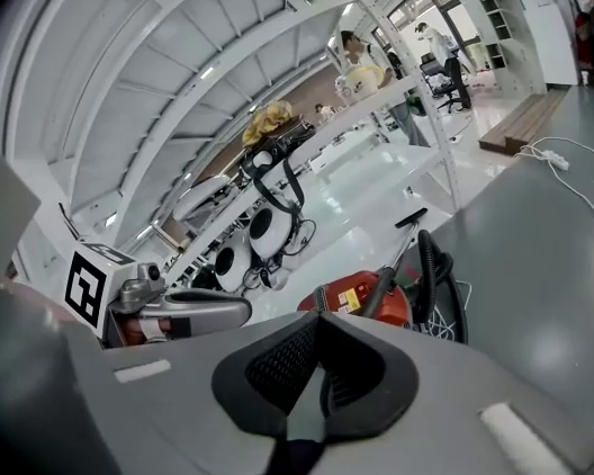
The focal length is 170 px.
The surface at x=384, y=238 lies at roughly 111.2 centimeters from the camera.
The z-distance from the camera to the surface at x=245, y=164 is 69.9 centimeters.
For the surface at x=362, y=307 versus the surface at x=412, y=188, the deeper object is the surface at x=412, y=188.
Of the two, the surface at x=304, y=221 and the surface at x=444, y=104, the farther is the surface at x=444, y=104.
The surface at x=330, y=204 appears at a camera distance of 98.2 centimeters.
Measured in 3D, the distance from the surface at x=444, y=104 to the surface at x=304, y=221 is 399.3 centimeters.
